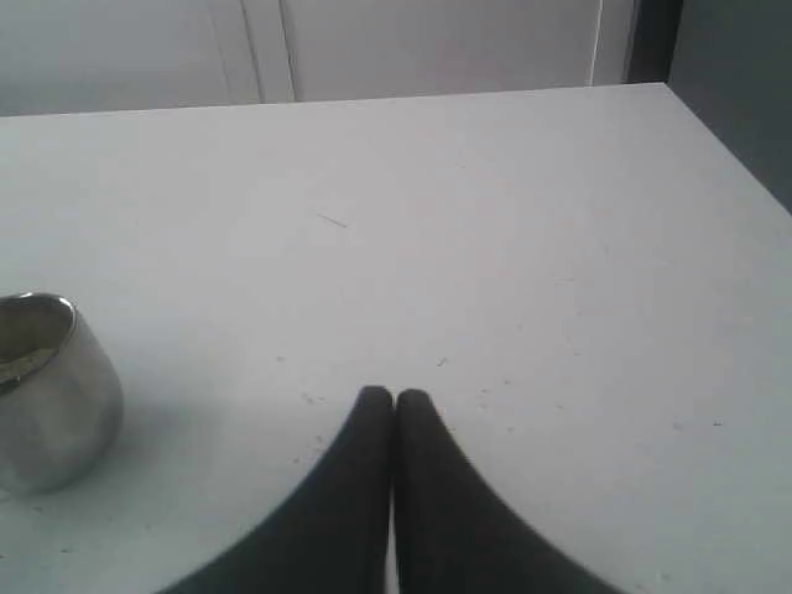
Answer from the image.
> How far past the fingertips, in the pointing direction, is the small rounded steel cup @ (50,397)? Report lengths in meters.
The small rounded steel cup @ (50,397) lies ahead of the gripper tips, along the gripper axis, by 0.148 meters.
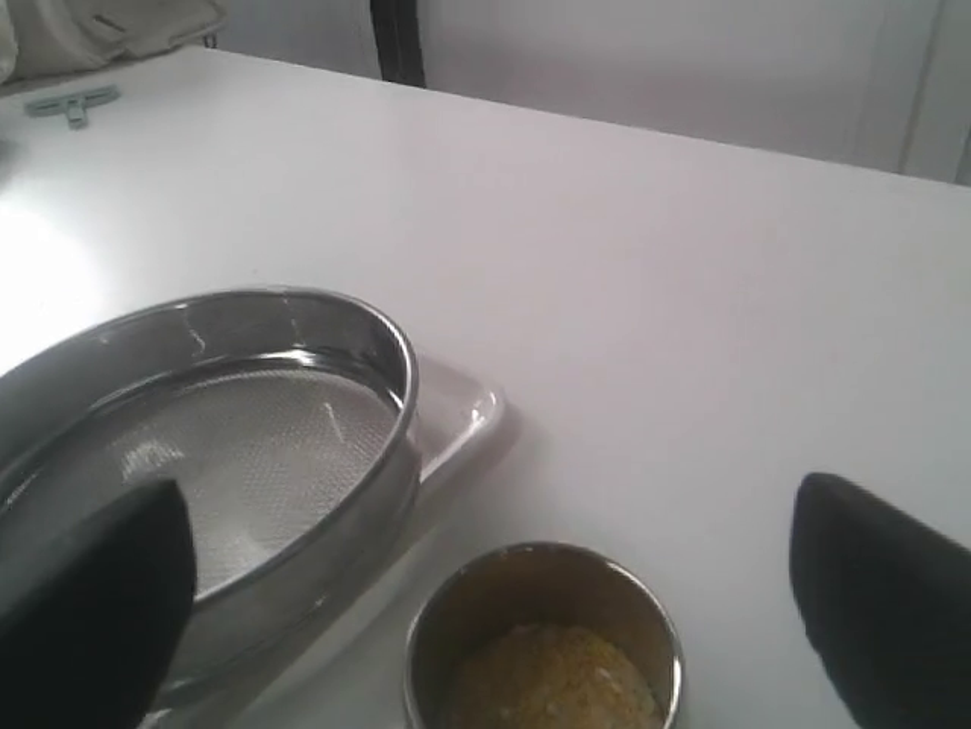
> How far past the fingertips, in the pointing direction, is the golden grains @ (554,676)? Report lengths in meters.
The golden grains @ (554,676) lies ahead of the gripper tips, along the gripper axis, by 0.069 meters.
